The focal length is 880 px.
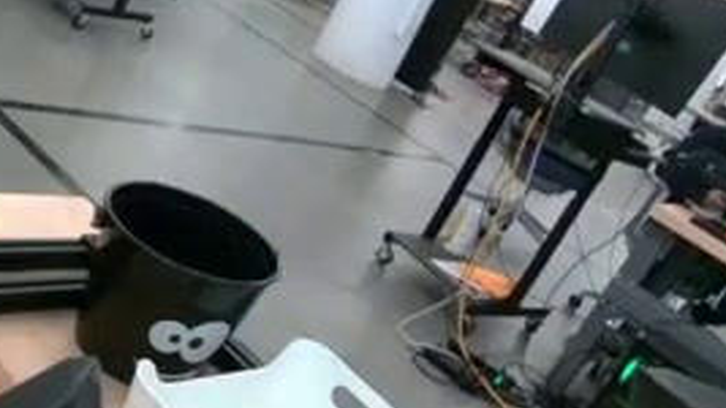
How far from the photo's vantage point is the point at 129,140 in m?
3.753

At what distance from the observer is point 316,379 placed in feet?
2.235

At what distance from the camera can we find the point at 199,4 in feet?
21.230

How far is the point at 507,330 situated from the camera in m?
3.845

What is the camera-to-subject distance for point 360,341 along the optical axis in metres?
3.095

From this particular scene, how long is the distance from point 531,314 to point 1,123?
90.88 inches

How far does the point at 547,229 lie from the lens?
158.29 inches

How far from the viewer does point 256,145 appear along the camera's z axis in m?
4.547

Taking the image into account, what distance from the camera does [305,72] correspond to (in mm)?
6405

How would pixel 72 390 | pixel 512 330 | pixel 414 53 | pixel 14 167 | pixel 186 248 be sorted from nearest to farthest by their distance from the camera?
pixel 72 390, pixel 186 248, pixel 14 167, pixel 512 330, pixel 414 53

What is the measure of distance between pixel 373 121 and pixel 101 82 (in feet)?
7.658

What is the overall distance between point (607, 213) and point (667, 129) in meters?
0.540

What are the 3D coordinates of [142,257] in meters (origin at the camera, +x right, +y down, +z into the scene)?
(-0.158, 0.038, 0.620)

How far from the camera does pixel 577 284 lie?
13.242 ft

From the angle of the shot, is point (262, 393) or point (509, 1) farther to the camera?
point (509, 1)

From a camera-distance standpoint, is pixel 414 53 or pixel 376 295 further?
pixel 414 53

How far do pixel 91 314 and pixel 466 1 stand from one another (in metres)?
5.848

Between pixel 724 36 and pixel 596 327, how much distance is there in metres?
1.118

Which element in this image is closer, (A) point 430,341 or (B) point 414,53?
(A) point 430,341

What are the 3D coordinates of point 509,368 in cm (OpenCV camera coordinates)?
(56.8, 64.7, 349.4)

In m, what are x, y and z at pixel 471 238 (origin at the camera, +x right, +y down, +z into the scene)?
(0.502, 0.164, 4.217)

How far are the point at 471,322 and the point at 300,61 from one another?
3.386 meters

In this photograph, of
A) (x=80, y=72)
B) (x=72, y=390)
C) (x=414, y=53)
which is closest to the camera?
(x=72, y=390)
